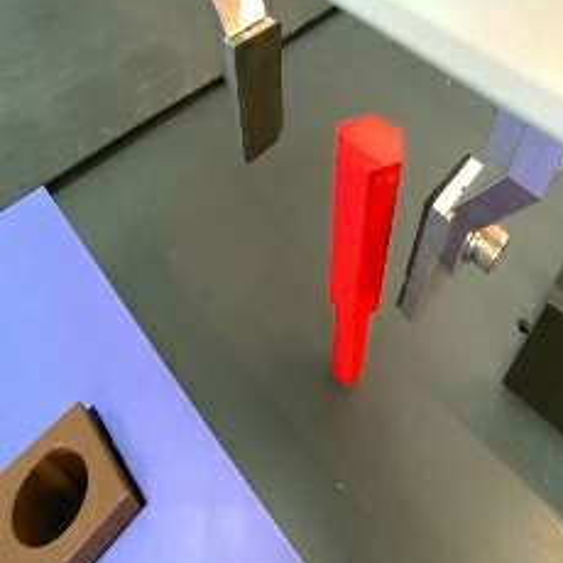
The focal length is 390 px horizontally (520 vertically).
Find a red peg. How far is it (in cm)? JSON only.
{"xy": [370, 152], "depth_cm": 11.2}
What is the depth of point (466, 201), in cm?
10.5
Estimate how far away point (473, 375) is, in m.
0.189
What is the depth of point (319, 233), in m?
0.238
